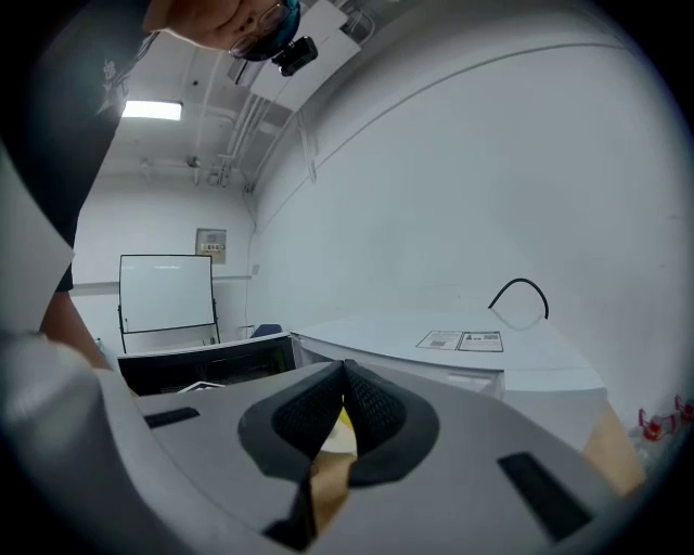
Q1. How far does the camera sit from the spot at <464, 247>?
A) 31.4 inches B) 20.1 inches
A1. B

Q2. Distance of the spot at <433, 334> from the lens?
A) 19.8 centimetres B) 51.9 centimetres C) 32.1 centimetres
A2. A

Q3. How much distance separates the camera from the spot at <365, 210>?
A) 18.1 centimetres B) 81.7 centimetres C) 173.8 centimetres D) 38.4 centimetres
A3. B

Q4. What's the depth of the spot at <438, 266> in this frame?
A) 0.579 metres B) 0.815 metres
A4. A

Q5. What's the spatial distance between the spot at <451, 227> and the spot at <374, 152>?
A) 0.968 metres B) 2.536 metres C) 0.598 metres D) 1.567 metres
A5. C

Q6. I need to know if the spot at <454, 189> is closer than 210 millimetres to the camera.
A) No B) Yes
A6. A

